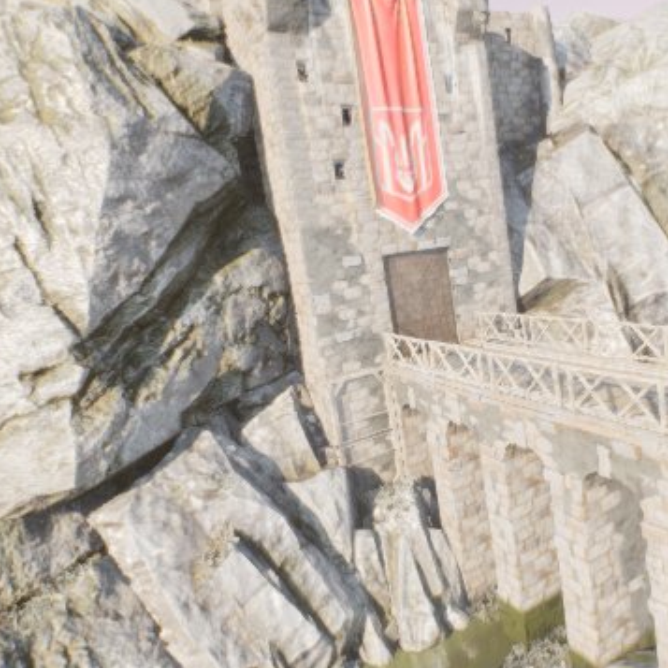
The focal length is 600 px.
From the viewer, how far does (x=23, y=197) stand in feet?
59.4

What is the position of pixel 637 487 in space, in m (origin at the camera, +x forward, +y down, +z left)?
(12.42, 3.39, -6.69)

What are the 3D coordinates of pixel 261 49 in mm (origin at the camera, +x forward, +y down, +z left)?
(20547, -9645, 2342)

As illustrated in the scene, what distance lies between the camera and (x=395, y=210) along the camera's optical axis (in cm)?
2195

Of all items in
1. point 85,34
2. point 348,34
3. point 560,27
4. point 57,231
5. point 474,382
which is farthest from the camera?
point 560,27

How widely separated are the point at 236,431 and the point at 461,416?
26.7ft

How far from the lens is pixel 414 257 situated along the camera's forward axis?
75.1ft

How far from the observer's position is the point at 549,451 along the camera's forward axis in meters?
14.9

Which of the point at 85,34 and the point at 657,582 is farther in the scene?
the point at 85,34

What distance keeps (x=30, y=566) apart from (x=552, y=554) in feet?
48.5

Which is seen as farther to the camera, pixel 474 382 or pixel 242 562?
pixel 242 562

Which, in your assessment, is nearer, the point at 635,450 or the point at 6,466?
the point at 635,450

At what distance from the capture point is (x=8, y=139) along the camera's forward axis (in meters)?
18.5

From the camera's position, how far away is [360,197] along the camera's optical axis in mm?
21605

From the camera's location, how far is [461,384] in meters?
17.6

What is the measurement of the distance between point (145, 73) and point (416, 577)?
18758mm

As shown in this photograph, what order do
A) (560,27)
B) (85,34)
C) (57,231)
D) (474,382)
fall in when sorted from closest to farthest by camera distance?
(474,382)
(57,231)
(85,34)
(560,27)

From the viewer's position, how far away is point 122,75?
19684 mm

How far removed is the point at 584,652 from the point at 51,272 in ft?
58.0

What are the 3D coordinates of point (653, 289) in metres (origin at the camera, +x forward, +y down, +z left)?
(24.58, -1.99, -14.20)

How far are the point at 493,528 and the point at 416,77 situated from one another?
52.9 feet

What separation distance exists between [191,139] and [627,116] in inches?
811

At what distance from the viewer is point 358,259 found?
2167cm
